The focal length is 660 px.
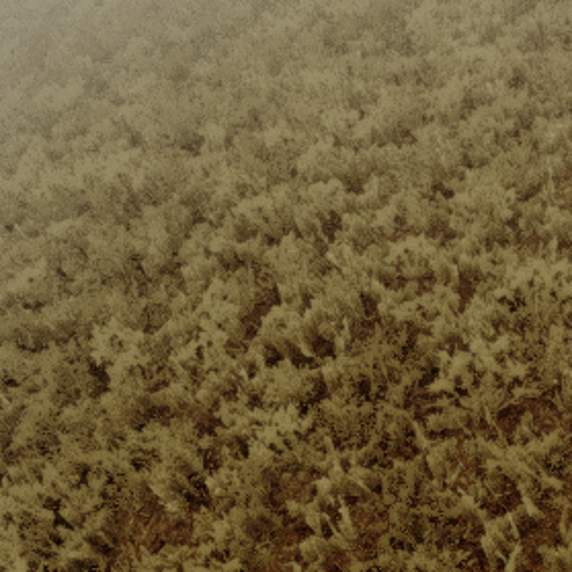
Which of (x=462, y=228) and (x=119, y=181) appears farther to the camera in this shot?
(x=119, y=181)

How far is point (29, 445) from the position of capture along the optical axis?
21.5 feet

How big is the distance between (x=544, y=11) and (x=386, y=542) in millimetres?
6700

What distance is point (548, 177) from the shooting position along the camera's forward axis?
245 inches

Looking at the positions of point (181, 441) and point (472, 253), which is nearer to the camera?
point (181, 441)

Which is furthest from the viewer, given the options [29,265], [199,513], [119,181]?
[119,181]

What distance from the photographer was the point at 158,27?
1164 centimetres

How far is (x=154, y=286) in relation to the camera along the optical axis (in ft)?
24.7

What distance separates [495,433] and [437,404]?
0.50m

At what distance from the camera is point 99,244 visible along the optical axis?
7.45m

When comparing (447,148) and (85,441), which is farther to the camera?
(447,148)

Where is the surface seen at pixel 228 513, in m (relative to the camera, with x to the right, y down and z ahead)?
(-0.43, 1.74, 5.07)

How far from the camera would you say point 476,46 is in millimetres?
7619

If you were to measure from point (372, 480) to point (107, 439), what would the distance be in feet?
8.08

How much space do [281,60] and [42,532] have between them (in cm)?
689

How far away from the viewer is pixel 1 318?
711cm

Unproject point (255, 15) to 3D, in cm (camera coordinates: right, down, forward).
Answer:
(-52, -464, 1116)

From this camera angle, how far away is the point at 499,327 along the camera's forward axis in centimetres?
527

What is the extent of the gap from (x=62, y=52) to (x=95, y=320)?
26.8ft

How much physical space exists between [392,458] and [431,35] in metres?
5.59

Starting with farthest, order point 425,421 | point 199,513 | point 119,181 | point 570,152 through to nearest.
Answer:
point 119,181
point 570,152
point 199,513
point 425,421

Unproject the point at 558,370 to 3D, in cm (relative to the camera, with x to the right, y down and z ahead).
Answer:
(198, 61, 472)

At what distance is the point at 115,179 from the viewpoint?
8.65m
